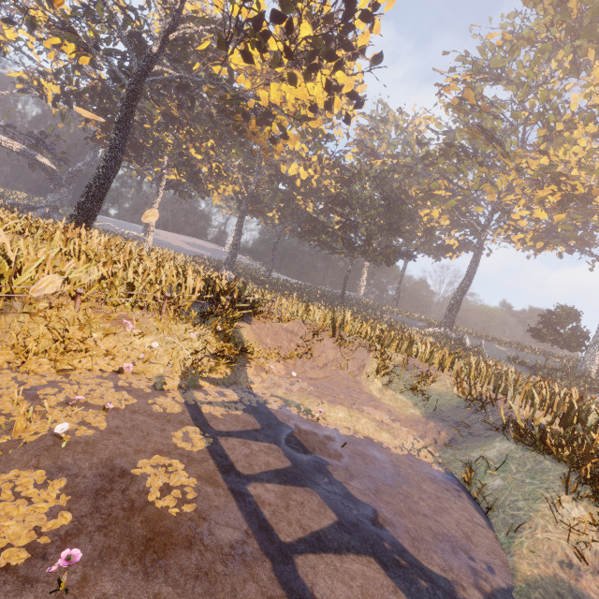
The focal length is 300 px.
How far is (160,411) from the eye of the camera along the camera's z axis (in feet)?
18.7

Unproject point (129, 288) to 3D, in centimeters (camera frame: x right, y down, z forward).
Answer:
(-519, -33, 915)

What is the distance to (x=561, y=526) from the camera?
16.5ft

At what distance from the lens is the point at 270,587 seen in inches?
121

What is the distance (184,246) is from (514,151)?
6904 centimetres

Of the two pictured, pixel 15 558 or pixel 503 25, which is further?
pixel 503 25

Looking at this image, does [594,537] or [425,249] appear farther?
[425,249]

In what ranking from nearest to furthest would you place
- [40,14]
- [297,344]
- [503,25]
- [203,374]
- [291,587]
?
[291,587], [203,374], [297,344], [503,25], [40,14]

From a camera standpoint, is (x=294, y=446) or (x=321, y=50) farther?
(x=321, y=50)

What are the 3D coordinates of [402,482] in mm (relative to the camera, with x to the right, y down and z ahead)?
(2083, 3685, 6031)

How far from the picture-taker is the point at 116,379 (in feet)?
20.9

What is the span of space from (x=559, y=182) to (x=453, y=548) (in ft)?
111

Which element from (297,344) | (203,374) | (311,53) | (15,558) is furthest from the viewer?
(311,53)

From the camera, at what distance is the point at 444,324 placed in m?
37.8

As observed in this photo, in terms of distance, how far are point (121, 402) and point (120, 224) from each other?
8646 centimetres

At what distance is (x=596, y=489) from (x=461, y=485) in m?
2.30

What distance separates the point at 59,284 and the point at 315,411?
21.1 feet

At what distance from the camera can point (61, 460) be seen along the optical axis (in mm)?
3793

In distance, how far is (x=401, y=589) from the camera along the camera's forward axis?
356 centimetres

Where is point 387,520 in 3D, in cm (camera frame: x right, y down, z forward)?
(137, 347, 470)

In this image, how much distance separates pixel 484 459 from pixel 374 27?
19610mm

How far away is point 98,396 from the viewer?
548 centimetres

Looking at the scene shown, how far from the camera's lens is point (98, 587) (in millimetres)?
2580
